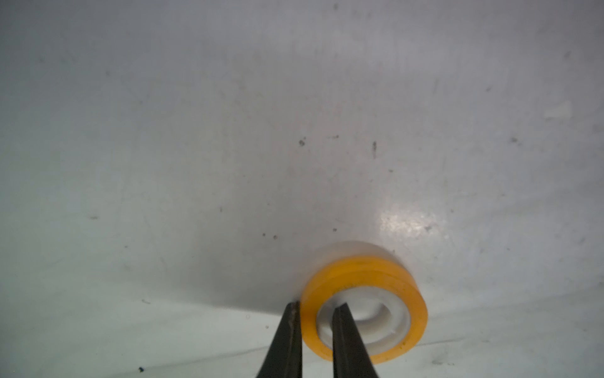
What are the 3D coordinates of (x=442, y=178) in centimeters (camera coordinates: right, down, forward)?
(4.4, -0.3, 7.0)

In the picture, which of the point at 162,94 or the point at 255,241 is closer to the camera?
the point at 162,94

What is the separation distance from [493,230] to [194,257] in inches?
4.49

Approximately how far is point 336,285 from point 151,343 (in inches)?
3.85

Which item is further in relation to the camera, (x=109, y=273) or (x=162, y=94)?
(x=109, y=273)

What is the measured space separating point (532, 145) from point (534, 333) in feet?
0.305

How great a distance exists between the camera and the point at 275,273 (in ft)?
0.286

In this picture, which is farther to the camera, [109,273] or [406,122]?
[109,273]

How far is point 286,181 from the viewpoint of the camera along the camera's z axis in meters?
0.071

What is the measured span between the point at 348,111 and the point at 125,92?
0.210ft

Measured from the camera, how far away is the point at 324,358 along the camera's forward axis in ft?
0.340

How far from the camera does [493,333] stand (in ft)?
0.331

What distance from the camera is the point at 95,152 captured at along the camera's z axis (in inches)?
2.62

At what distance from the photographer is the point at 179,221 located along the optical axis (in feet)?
0.252

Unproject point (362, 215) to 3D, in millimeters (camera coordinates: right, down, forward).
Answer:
(19, 9, 76)

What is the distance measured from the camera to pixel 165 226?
77mm

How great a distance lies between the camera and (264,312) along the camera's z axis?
9.6cm

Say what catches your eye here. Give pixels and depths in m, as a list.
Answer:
- tabletop (229, 131): 0.064 m
